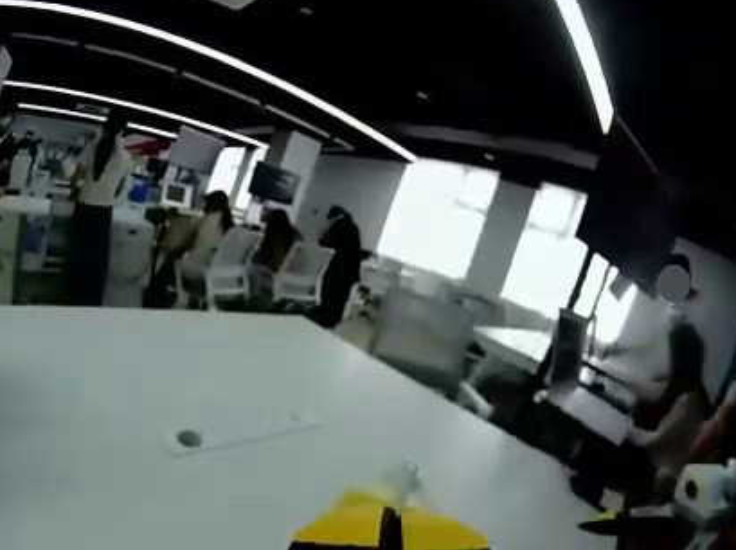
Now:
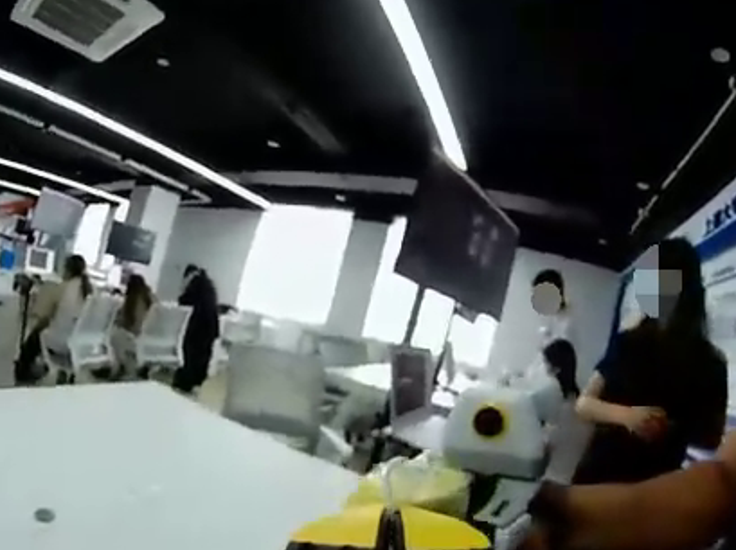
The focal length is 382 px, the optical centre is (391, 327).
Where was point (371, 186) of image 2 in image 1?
[521, 148]
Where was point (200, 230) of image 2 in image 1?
[343, 178]
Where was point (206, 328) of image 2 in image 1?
[347, 271]
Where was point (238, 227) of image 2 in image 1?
[382, 177]
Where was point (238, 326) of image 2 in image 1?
[377, 273]
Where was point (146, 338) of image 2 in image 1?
[285, 275]
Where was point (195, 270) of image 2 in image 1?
[339, 213]
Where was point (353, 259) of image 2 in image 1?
[497, 219]
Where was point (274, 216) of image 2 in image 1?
[419, 169]
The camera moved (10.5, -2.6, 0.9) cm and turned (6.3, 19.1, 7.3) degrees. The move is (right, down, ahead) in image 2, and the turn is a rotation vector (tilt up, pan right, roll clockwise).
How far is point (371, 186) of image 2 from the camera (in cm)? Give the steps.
In image 1: (521, 148)
Lens distortion: too large to triangulate
Depth by eye ≈ 394.2 cm
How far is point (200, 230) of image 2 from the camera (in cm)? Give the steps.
In image 1: (343, 178)
Lens distortion: too large to triangulate
Depth by eye ≈ 544.3 cm
